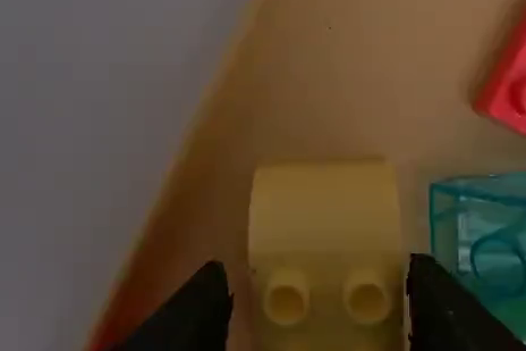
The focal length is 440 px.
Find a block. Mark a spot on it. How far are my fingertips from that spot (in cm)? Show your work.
Where the fingertips would meet: pixel (320, 282), depth ≈ 9.5 cm
Block: pixel (327, 258), depth ≈ 8.0 cm
Ahead = object depth - fingertip depth = 8.0 - 9.5 = -1.5 cm
Right of the fingertips ≈ 0.1 cm
Down from the fingertips ≈ -1.0 cm
Total distance = √(ahead² + right² + down²) = √((-1.5)² + 0.1² + (-1.0)²) = 1.8 cm
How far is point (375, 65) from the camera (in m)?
0.106
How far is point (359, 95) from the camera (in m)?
0.107
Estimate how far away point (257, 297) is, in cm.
7.9
